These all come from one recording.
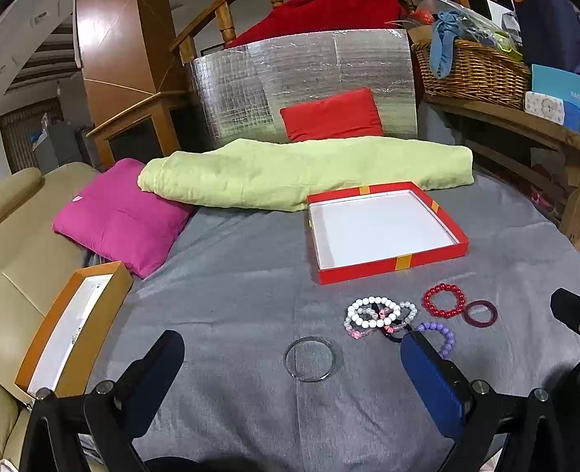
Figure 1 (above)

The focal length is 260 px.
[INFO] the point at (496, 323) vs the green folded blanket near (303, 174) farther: the green folded blanket near (303, 174)
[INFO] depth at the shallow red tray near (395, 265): 36.9cm
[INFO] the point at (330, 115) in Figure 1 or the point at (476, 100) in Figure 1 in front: the point at (476, 100) in Figure 1
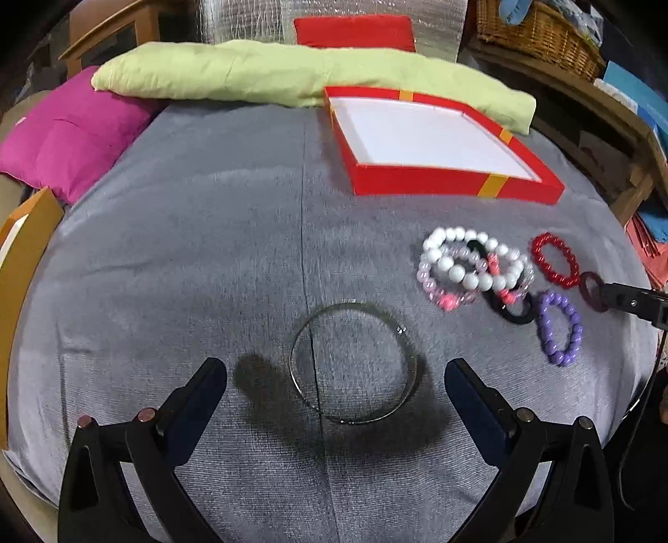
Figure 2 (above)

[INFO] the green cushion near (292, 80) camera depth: 29.5cm
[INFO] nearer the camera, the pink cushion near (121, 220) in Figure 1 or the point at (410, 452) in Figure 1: the point at (410, 452) in Figure 1
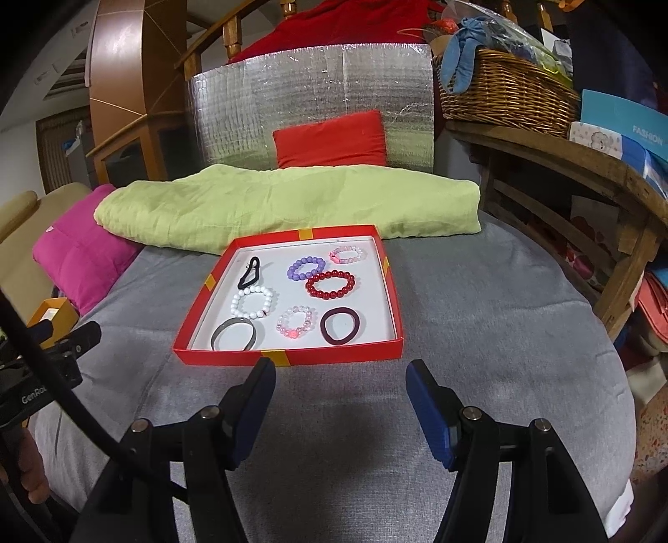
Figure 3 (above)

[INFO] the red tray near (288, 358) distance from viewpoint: 25.2cm
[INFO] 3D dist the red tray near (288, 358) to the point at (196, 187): 57.8cm
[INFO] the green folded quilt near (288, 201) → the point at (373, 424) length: 41.6cm
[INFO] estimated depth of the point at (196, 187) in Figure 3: 57.0cm
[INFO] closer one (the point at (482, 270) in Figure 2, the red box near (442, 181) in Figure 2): the point at (482, 270) in Figure 2
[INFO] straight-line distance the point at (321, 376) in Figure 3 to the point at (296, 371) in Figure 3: 2.7cm
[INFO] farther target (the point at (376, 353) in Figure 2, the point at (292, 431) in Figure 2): the point at (376, 353) in Figure 2
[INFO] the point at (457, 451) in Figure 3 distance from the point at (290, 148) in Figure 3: 100.3cm
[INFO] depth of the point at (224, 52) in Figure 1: 88.9cm
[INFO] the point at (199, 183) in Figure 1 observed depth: 57.6cm
